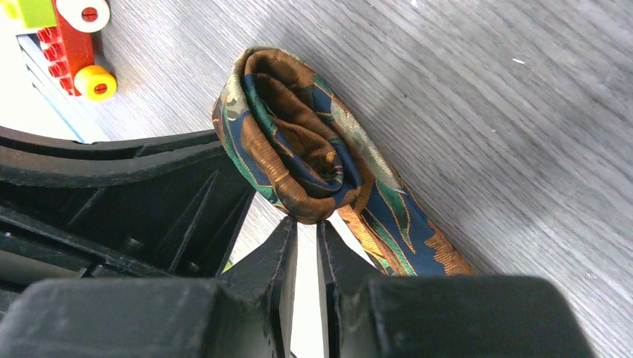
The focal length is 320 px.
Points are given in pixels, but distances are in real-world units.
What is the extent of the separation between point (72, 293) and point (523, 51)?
4.42 inches

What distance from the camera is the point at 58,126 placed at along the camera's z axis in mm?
433

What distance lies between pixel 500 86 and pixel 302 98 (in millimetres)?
72

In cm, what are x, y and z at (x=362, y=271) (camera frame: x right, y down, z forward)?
(1.3, 2.3, 8.3)

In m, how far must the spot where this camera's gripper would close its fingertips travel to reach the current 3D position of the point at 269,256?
0.055

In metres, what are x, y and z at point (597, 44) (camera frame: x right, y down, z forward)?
(0.071, -0.035, 0.080)

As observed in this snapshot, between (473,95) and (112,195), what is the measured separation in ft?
0.413

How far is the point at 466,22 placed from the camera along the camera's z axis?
0.095m

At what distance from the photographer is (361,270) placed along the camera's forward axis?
84 mm

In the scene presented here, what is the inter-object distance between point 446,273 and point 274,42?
12.4 centimetres

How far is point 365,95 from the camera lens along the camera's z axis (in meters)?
0.128

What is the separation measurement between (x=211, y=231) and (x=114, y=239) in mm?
40

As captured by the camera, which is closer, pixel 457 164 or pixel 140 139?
pixel 457 164

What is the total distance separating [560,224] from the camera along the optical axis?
105 millimetres

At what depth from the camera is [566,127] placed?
0.300ft

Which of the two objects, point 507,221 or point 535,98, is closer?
point 535,98

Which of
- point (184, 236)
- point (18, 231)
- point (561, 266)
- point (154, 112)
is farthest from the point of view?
point (154, 112)

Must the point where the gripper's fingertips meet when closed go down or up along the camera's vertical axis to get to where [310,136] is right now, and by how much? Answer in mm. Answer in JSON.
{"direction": "up", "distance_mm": 36}

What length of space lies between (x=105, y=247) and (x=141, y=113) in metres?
0.189

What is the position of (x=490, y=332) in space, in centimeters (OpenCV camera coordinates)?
(1.7, 1.4, 3.1)

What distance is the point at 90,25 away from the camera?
21.4 centimetres

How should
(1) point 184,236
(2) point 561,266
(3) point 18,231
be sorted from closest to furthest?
(3) point 18,231 < (2) point 561,266 < (1) point 184,236

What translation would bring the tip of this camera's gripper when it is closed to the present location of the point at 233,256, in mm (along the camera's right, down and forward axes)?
(-66, 47, 133)

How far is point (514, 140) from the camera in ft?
0.334

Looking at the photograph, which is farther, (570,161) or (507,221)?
(507,221)

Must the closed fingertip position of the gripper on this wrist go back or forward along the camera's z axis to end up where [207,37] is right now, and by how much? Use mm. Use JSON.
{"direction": "forward", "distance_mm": 20}

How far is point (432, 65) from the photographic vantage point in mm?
107
